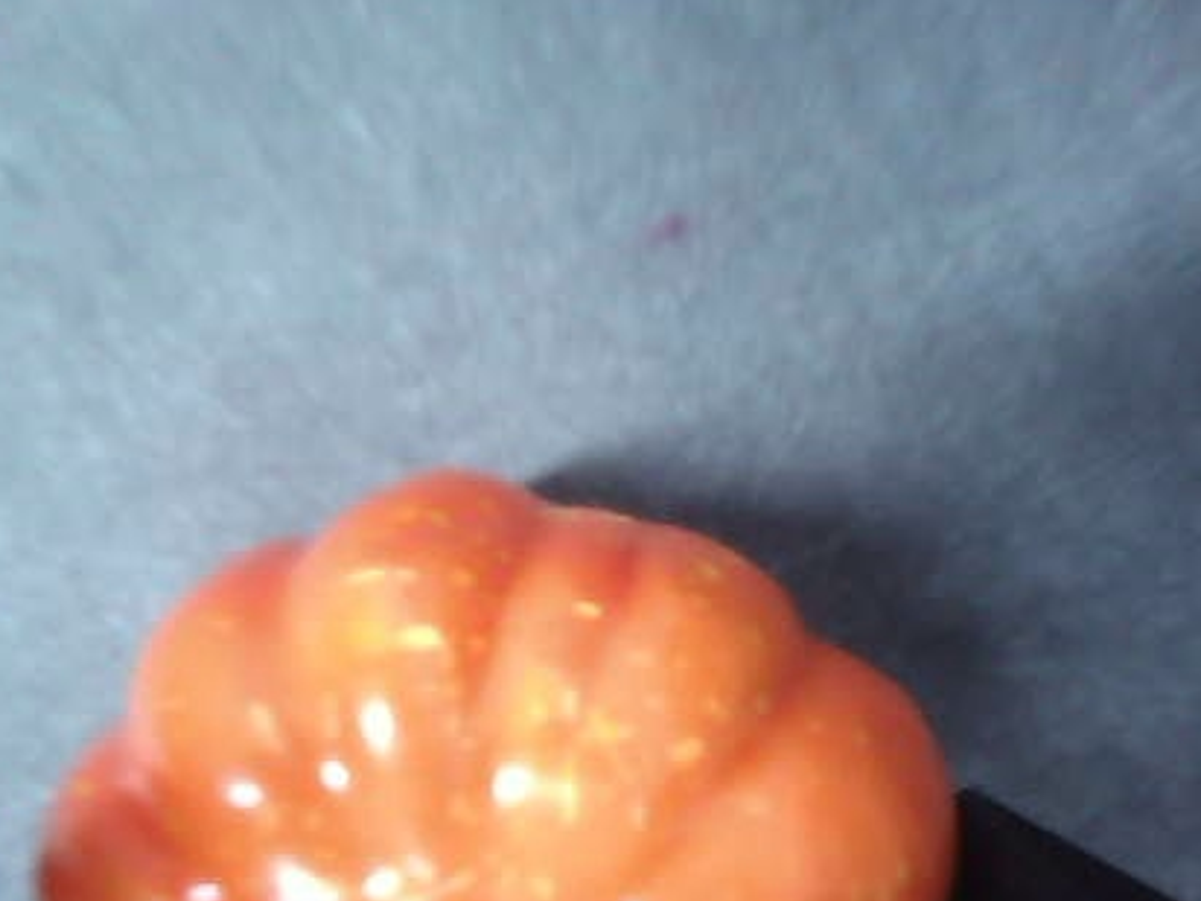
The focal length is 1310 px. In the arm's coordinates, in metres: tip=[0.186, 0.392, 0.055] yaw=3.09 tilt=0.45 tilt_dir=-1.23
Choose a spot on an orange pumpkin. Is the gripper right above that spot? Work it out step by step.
Orange pumpkin: pixel (499, 876)
Spot straight below the gripper: (465, 839)
Error right in the picture ≈ 0.008 m
Error up in the picture ≈ 0.002 m
Picture right, in the arm's axes = (cos(yaw), sin(yaw)) = (cos(3.09), sin(3.09)) = (-0.999, 0.052)
Picture up, in the arm's axes = (-sin(yaw), cos(yaw)) = (-0.052, -0.999)
Move = error right × picture right + error up × picture up = 0.008 × (-0.999, 0.052) + 0.002 × (-0.052, -0.999) = (-0.008, -0.002) m
Target = tip + move = (0.186, 0.392) + (-0.008, -0.002) = (0.178, 0.390) m
Length of the move = √((-0.008)² + (-0.002)²) = 0.008 m
Lined up (within 0.02 m)? 0.008 < 0.02, so yes
